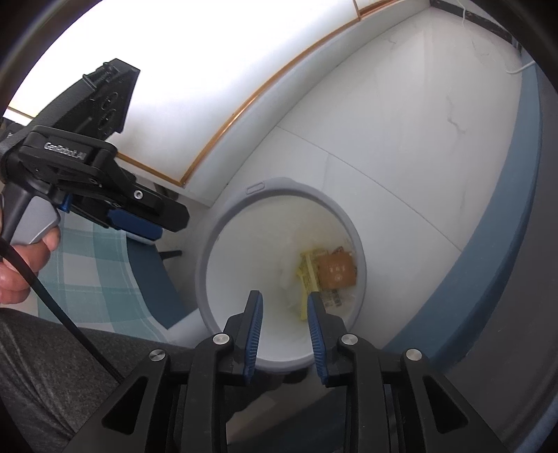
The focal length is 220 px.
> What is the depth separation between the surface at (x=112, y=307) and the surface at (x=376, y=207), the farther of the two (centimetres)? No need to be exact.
13
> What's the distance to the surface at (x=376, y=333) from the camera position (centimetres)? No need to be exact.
35
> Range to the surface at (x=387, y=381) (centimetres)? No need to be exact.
6
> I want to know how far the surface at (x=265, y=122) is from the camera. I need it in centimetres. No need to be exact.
53
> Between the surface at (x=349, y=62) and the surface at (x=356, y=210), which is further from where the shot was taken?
surface at (x=349, y=62)
